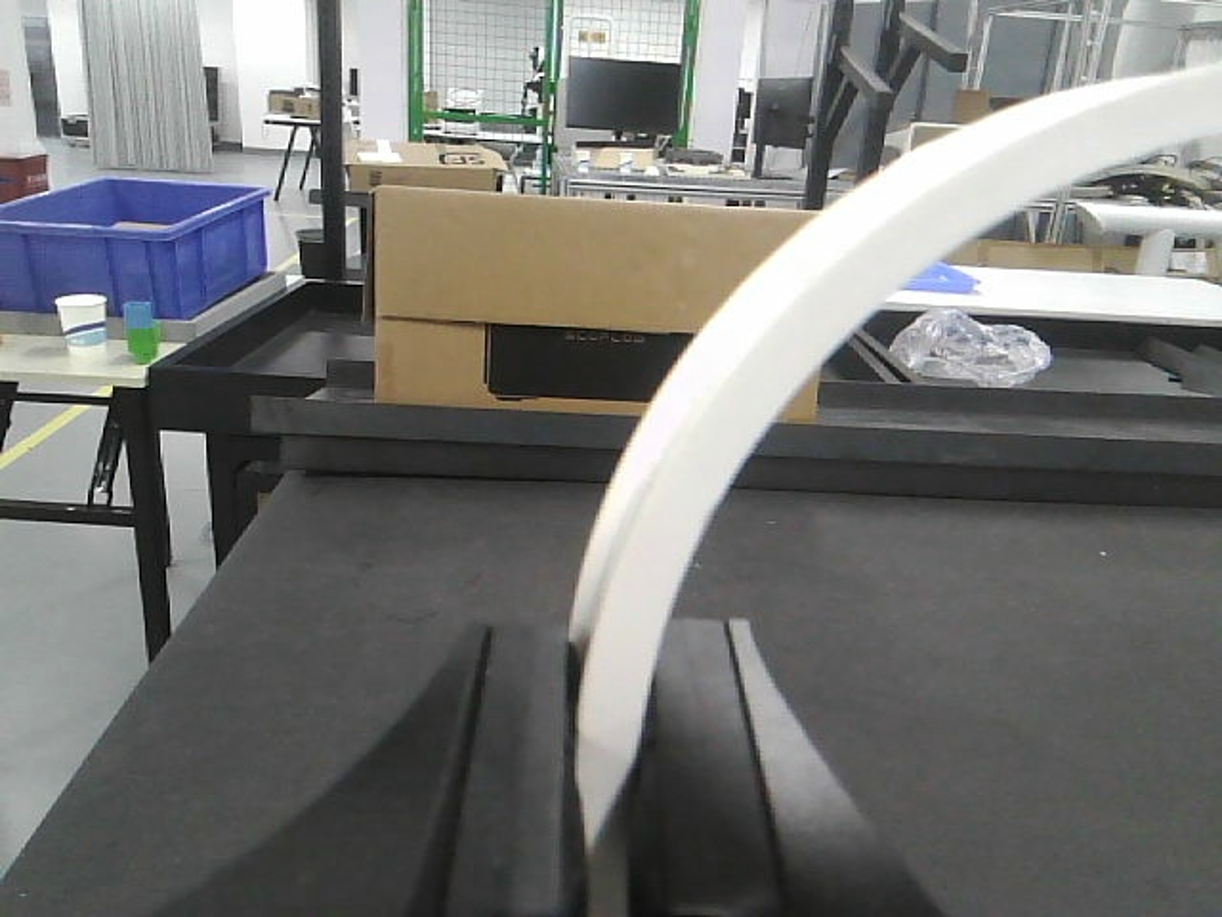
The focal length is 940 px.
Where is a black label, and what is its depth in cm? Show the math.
Location: (611, 360)
Edge pixels: (586, 398), (587, 329)
Span in the image = √((587 - 586)² + (398 - 329)²) = 69 px
True span ≈ 7.3 cm
Depth = focal length · true span / span in the image = 940 · 7.3 / 69 = 99.4 cm
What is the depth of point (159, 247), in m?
1.449
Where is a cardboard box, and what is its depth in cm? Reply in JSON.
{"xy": [554, 258], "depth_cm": 94.8}
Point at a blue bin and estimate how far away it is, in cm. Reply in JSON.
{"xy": [132, 235], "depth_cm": 143.1}
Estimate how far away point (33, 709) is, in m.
1.751
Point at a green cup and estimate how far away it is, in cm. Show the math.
Location: (140, 335)
Edge pixels: (142, 302), (142, 363)
Span in the image = 363 - 302 = 61 px
True span ≈ 8.8 cm
Depth = focal length · true span / span in the image = 940 · 8.8 / 61 = 135.6 cm
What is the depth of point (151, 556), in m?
1.503
